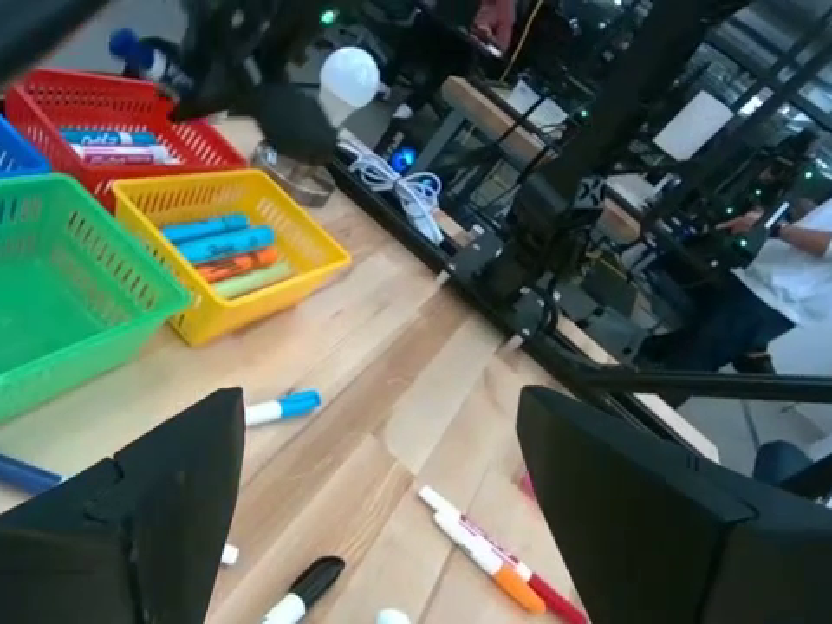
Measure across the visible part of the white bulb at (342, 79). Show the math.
True size ≈ 5.8 cm
Endpoints: (326, 59), (364, 106)
Size in the image = √((364 - 326)² + (106 - 59)²) = 60 px
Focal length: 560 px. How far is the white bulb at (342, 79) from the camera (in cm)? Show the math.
Depth = focal length × true size / size in the image = 560 × 5.8 / 60 = 54.1 cm
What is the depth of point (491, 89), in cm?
196.1
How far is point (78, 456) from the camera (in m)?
0.27
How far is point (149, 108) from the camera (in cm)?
48.4
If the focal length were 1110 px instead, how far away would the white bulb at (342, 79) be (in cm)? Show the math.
Depth = focal length × true size / size in the image = 1110 × 5.8 / 60 = 107.3 cm
